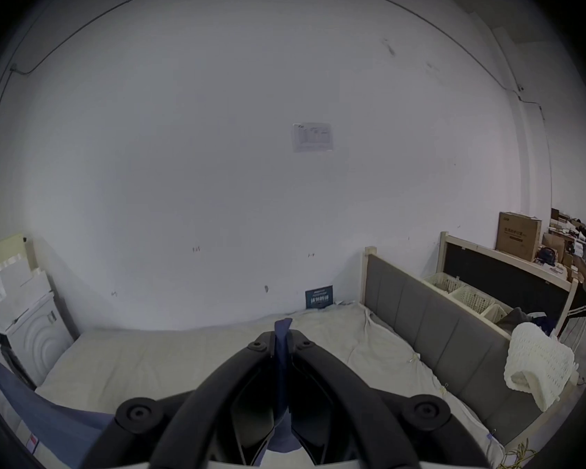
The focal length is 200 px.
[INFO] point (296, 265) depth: 42.6 in
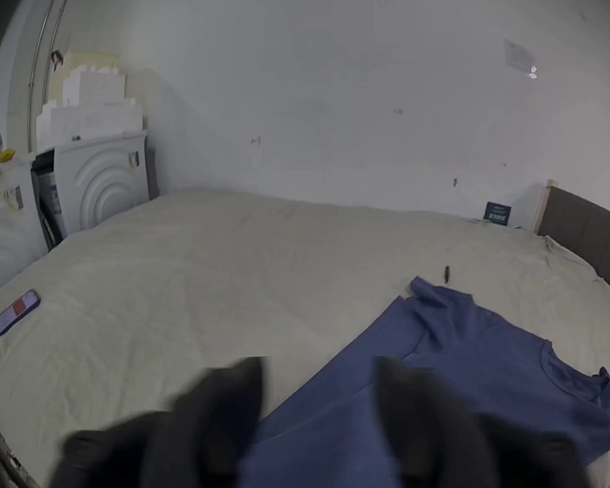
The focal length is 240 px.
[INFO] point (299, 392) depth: 10.3 in
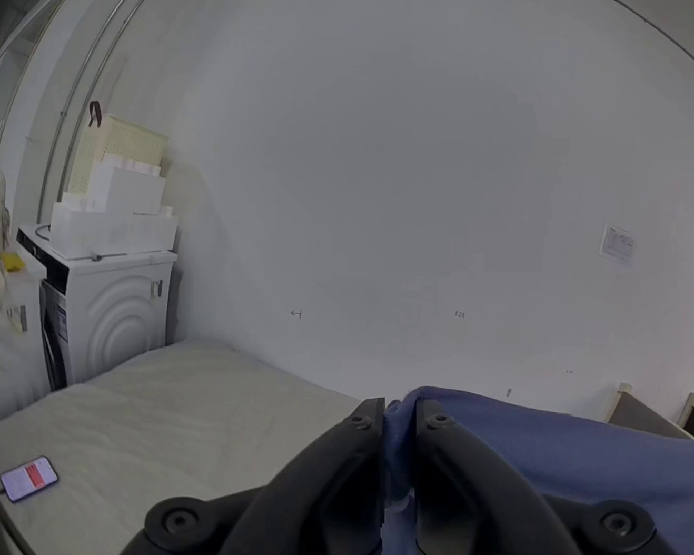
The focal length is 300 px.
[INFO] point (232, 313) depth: 51.5 in
